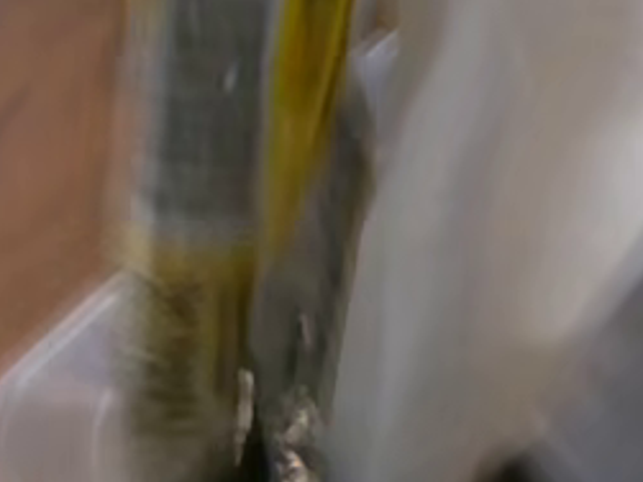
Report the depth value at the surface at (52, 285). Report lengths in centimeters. 34.2 cm
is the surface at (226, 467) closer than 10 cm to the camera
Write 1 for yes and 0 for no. 1
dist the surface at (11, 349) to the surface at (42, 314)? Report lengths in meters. 0.019 m
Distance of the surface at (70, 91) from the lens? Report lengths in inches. 14.3 in
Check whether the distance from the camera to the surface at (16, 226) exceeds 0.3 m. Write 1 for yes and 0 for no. 1
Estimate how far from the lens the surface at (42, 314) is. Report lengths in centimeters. 34.0 cm
